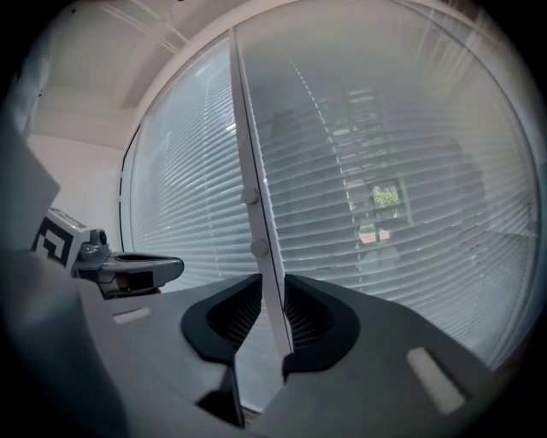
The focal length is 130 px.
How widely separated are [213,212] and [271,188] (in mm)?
171

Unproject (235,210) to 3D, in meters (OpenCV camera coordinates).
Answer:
(-0.084, -0.012, 0.277)

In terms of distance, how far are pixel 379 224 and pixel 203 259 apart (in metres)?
0.406

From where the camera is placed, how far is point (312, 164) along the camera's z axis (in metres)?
0.201

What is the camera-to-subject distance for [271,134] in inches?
8.98

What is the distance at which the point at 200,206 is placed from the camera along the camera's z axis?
327 mm

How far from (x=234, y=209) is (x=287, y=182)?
132mm

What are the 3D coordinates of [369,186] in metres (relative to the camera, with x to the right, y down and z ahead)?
(0.146, -0.046, 0.167)

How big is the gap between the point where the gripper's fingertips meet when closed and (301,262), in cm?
12.1

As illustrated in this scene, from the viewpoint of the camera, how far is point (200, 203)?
12.84 inches

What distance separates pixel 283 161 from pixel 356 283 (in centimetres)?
24.4

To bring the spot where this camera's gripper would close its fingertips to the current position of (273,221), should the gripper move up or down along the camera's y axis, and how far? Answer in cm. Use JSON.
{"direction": "up", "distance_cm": 4.5}

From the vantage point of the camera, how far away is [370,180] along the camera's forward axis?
166 millimetres

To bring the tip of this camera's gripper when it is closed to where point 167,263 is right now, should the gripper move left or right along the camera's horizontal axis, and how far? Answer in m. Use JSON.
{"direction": "left", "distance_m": 0.126}

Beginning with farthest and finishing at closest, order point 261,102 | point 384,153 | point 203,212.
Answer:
point 203,212 > point 261,102 > point 384,153

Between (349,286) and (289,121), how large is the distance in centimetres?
31.2

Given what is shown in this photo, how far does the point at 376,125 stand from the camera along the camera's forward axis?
0.152 m

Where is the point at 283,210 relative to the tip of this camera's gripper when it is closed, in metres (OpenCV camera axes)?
(0.024, -0.063, 0.117)

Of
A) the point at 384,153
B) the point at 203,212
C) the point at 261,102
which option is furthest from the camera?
the point at 203,212

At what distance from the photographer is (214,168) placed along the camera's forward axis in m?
0.301

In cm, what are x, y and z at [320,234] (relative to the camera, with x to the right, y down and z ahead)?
(7.6, 3.0, 20.0)

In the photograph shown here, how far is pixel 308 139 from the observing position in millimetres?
201

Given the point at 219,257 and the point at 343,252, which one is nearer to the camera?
the point at 343,252

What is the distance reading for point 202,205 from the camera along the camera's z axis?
0.324m

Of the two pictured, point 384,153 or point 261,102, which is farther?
point 261,102

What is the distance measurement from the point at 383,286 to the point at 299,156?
26.1 centimetres

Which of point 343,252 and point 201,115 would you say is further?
point 201,115
